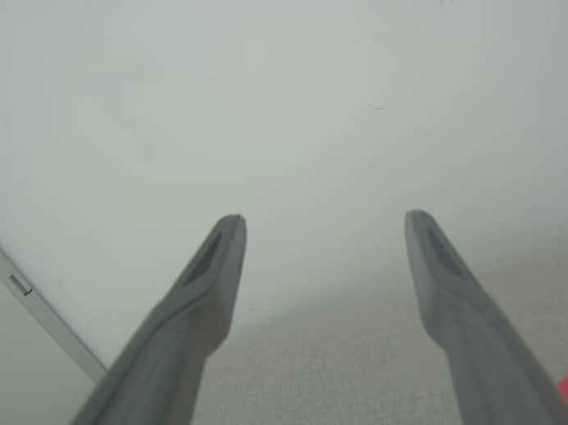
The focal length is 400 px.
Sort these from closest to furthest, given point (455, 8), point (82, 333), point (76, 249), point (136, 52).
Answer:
point (455, 8) < point (136, 52) < point (76, 249) < point (82, 333)

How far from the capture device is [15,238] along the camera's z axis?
2.012 ft

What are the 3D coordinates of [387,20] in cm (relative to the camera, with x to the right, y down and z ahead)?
(11.4, -21.3, 42.4)

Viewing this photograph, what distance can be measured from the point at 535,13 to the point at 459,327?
473 mm

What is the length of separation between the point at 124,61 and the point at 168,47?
2.19 inches

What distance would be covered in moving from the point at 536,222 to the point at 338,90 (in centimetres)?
32.0

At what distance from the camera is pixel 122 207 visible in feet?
1.87

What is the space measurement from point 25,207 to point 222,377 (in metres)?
0.37

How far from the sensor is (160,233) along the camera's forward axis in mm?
581

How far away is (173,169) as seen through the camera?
0.54 meters

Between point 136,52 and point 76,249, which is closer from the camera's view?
point 136,52

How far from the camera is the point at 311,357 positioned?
0.39 m

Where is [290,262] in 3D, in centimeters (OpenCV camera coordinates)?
(1.1, 7.1, 57.6)

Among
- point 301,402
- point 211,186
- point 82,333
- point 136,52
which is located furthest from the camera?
point 82,333

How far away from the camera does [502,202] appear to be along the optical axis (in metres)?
0.49

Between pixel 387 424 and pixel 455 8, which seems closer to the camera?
pixel 387 424

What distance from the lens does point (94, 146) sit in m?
0.54

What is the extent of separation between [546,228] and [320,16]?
1.318 feet

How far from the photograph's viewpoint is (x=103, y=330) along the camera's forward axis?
0.68m

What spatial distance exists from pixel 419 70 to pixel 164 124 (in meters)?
0.31

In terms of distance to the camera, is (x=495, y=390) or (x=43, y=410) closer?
(x=495, y=390)

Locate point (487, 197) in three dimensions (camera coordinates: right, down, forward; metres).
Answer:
(0.265, -0.019, 0.493)

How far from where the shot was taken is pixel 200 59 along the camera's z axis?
1.544 ft
